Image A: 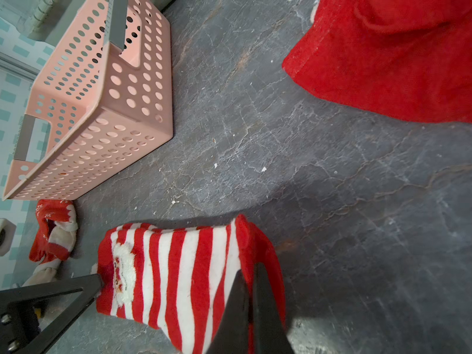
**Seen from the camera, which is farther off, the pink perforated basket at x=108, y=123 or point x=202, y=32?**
point x=202, y=32

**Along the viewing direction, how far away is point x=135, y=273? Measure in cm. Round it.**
about 21 cm

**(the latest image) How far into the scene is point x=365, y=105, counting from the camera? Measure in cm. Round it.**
about 12 cm

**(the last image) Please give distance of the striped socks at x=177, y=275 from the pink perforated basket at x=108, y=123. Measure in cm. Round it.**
about 15 cm

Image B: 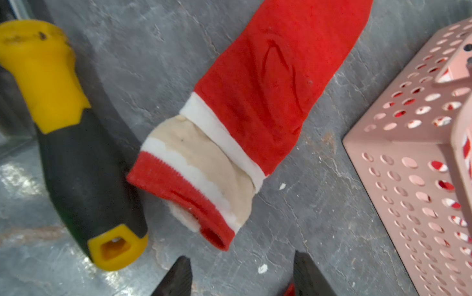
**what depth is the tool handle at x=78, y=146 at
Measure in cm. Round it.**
about 9 cm

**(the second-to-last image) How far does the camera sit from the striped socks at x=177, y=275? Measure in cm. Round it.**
about 18 cm

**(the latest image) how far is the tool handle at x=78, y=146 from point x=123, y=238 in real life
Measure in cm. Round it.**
about 4 cm

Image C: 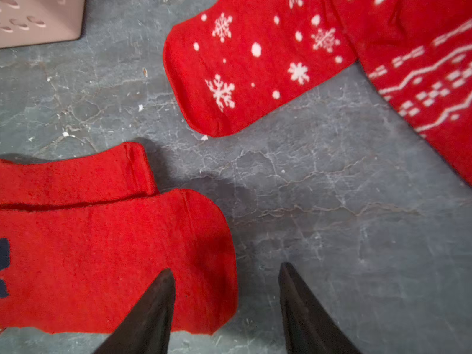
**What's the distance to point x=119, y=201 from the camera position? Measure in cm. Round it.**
about 12 cm

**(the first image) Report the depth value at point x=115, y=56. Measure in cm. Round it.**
about 19 cm

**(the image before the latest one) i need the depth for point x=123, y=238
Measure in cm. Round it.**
about 10 cm

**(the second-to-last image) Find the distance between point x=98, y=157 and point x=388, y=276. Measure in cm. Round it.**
about 28 cm

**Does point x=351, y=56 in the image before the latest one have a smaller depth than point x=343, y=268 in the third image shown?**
no

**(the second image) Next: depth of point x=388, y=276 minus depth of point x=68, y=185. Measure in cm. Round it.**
about 13 cm

